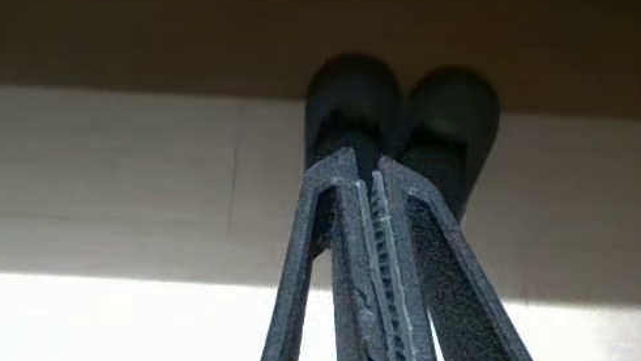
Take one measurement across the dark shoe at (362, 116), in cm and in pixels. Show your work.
Real span ≈ 10.3 cm
Endpoints: (306, 105), (394, 123)
Span in pixels = √((394 − 306)² + (123 − 105)²) = 90 px
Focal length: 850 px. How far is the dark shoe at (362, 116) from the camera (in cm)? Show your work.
Depth = focal length × real span / span in pixels = 850 × 10.3 / 90 = 97.3 cm
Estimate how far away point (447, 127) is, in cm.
92.1
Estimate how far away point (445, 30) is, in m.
1.08
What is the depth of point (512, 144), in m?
0.97
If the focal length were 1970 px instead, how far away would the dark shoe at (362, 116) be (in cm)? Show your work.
Depth = focal length × real span / span in pixels = 1970 × 10.3 / 90 = 225.5 cm
